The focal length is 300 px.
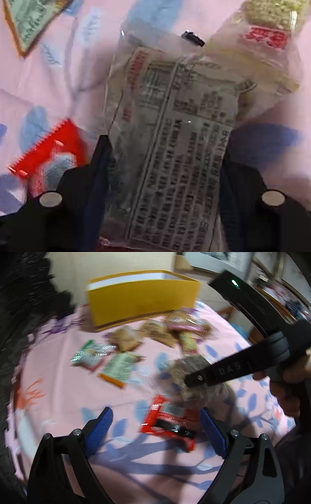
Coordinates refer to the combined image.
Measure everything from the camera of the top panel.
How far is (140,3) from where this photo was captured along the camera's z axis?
0.510 feet

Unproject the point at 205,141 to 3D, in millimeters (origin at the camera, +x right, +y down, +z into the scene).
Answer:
(17, 6, 105)

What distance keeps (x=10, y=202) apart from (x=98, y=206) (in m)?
0.130

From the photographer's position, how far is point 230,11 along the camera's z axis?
14.0cm

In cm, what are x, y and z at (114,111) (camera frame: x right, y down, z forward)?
(-1.7, -0.6, 12.0)

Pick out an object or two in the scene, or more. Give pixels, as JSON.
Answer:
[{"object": "clear printed packet", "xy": [176, 138]}]

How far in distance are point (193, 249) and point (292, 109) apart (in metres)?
0.078

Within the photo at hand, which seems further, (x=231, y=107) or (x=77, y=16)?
(x=77, y=16)

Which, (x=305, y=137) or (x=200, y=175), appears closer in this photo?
(x=200, y=175)

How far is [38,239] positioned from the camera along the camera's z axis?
0.069 meters

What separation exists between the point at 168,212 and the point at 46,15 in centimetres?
13.1

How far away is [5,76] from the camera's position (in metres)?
0.189

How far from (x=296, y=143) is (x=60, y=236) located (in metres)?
0.110

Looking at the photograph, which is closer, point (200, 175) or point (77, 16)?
point (200, 175)

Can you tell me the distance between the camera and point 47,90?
17.5 cm

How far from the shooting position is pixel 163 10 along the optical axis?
0.151 m

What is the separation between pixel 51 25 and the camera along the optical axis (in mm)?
174

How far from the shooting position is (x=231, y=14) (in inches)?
5.46
